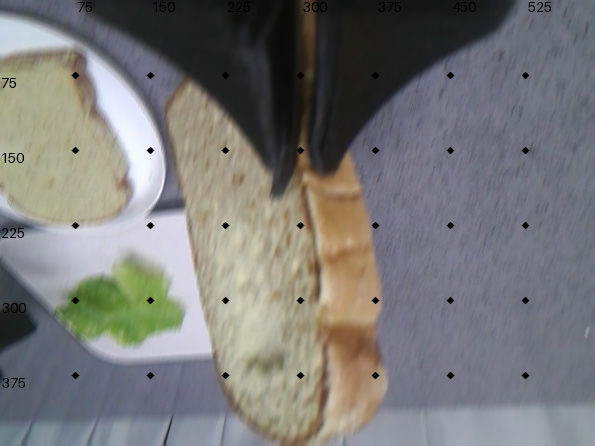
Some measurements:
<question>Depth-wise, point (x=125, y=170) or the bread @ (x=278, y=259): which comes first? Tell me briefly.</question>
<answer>Looks like the bread @ (x=278, y=259).</answer>
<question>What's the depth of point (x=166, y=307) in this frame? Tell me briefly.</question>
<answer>49.4 cm.</answer>
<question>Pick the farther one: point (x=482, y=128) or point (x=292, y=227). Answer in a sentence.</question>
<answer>Point (x=482, y=128) is further.</answer>
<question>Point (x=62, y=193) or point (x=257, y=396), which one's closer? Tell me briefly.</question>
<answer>Looks like point (x=257, y=396).</answer>
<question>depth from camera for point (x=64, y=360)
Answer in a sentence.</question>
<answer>That's 63.3 cm.</answer>
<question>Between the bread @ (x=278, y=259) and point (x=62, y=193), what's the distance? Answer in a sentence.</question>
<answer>That's roughly 30.0 cm.</answer>
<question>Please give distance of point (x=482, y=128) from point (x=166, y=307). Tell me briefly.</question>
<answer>Just about 35.3 cm.</answer>
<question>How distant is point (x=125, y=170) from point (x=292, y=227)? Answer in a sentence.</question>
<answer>I get 27.5 cm.</answer>
